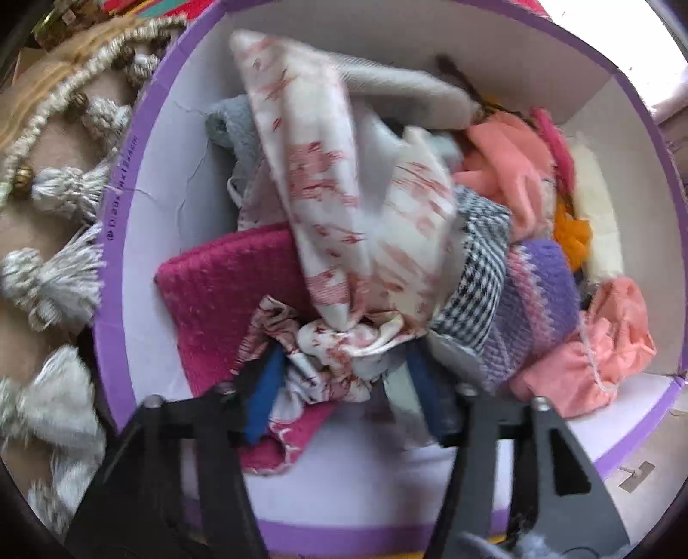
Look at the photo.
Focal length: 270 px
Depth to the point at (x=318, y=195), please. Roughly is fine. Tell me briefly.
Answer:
Estimated at 8 cm.
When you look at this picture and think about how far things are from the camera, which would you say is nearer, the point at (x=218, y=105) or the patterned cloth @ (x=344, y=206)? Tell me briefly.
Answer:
Closer: the patterned cloth @ (x=344, y=206)
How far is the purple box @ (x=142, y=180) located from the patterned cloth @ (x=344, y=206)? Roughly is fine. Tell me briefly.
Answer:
~8 cm
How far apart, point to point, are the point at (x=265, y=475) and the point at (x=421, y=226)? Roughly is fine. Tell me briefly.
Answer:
Looks like 12 cm.
